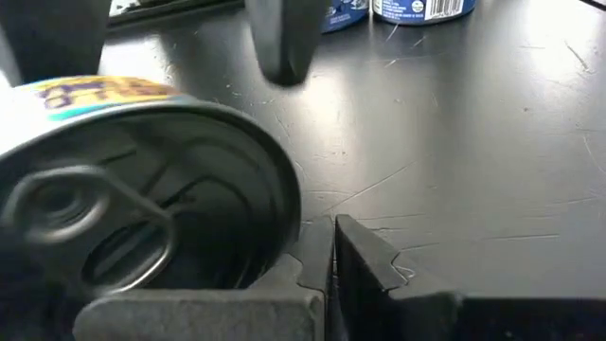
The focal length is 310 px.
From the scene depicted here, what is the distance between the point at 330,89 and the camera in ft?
0.64

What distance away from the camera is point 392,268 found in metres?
0.07

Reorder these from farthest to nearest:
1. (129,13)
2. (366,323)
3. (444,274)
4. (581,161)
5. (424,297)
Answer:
(129,13) > (581,161) > (444,274) > (366,323) > (424,297)

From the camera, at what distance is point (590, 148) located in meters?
0.13

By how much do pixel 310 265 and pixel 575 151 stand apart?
13.5 cm

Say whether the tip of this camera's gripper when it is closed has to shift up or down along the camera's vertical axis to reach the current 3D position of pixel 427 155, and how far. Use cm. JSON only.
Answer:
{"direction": "up", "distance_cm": 2.7}

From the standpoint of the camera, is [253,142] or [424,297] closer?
[424,297]

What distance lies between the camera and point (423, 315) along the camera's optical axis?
44 mm

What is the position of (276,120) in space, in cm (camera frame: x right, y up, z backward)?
(-1.8, 3.1, -18.2)

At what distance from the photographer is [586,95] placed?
15.3 cm

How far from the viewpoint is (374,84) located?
7.53 inches

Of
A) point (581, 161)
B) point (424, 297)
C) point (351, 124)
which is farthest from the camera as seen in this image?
point (351, 124)

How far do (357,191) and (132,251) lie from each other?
0.291 feet

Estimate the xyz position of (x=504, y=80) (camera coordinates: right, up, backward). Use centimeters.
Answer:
(11.3, 5.3, -17.3)

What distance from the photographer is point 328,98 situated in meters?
0.19

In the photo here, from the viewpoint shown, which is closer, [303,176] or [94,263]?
[94,263]

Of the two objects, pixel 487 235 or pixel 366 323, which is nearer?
pixel 366 323

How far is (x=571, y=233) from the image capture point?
0.349 ft

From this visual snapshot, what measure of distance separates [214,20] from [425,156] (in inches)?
11.30

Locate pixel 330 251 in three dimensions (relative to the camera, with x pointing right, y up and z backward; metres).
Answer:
(0.006, -0.019, -0.076)

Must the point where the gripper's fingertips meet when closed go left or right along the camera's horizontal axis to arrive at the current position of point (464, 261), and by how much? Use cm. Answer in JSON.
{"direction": "right", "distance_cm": 4.5}

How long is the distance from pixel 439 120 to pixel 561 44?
10.8 cm

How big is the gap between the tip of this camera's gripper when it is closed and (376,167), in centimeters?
4.6

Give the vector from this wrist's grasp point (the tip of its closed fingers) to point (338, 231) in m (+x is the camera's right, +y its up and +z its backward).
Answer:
(0.000, 0.002, 0.017)

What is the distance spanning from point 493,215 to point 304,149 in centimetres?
9.0

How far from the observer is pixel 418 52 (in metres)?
0.21

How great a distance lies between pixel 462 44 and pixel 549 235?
150 mm
